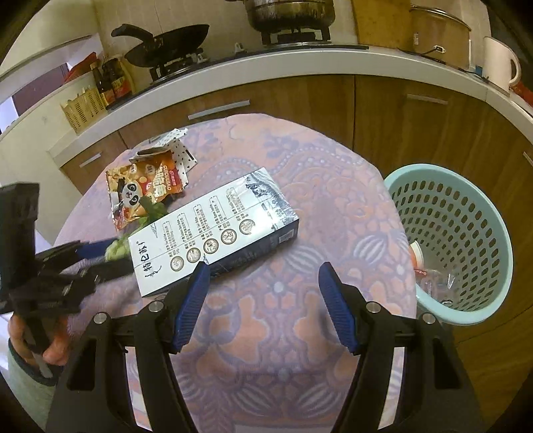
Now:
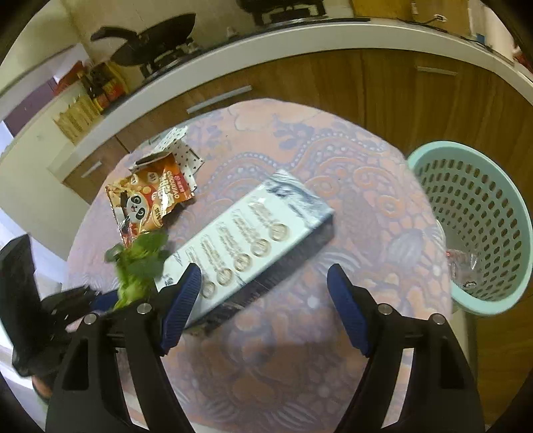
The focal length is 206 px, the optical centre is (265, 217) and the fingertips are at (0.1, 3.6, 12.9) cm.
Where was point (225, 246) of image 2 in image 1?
[198, 227]
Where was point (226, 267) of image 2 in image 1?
[195, 247]
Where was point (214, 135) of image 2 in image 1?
[209, 141]
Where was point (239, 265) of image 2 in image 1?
[208, 248]
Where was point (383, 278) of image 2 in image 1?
[346, 272]
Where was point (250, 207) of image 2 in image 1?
[227, 197]
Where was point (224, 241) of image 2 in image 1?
[198, 222]
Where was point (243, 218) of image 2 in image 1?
[218, 206]
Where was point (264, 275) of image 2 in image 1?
[227, 260]
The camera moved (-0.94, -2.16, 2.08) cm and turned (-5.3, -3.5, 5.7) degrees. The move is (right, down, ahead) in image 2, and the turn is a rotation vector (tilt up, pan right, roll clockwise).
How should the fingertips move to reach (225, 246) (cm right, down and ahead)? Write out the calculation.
Match in image 1: (198, 227)
Lens distortion: small
With the camera's turn undone = (198, 227) rotated by (5.3, 3.5, -5.7) degrees = (212, 214)
Shift in y = 214 - 246 = -32 px
Pixels from centre = 214 - 217 = -3 px
Depth = (focal length * move down - pixels from centre * move ahead) / shift = (206 * (-2.16) - (-3) * 2.08) / (-32) = (-444.96 - (-6.24)) / (-32) = -438.72 / (-32) = 13.7 cm
Right of the camera ~ -2.8 cm
Down from the camera ~ 2.0 cm
Offset = (right, down, depth) - fingertips = (-2.8, 2.0, 13.7) - (0.1, 3.6, 12.9) = (-2.9, -1.6, 0.8) cm
Would closing now pinch that exact spot? maybe
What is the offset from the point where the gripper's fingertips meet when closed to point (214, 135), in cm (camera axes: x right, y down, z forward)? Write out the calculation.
Match in image 1: (209, 141)
Lens distortion: small
With the camera's turn undone = (209, 141) rotated by (5.3, 3.5, -5.7) degrees = (212, 126)
Shift in y = 126 - 135 = -9 px, too small to triangulate
Depth by eye ~ 27.9 cm
Right of the camera ~ -7.6 cm
Down from the camera ~ -12.0 cm
Offset = (right, down, depth) - fingertips = (-7.6, -12.0, 27.9) - (0.1, 3.6, 12.9) = (-7.7, -15.6, 15.0) cm
Would closing now pinch that exact spot? no
